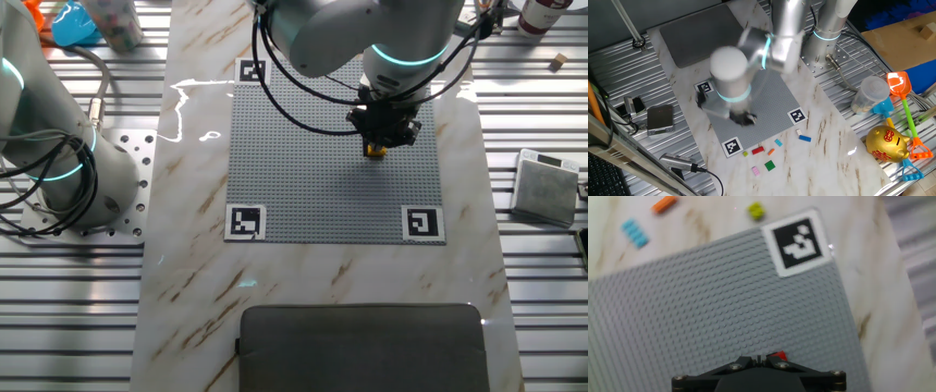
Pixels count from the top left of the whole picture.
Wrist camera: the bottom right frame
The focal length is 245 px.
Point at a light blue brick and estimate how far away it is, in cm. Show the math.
Pixel: (634, 233)
Opposite edges: (625, 221), (643, 245)
Apparent size = √((643 - 625)² + (245 - 221)²) = 30 px
Actual size ≈ 3.3 cm
Depth = focal length · actual size / apparent size = 245 · 3.3 / 30 = 26.9 cm
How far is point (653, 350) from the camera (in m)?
0.289
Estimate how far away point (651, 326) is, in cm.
28.6
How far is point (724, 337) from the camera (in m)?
0.296
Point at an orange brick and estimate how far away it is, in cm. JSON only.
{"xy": [664, 204], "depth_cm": 27.9}
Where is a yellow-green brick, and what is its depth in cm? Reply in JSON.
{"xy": [757, 211], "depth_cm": 28.7}
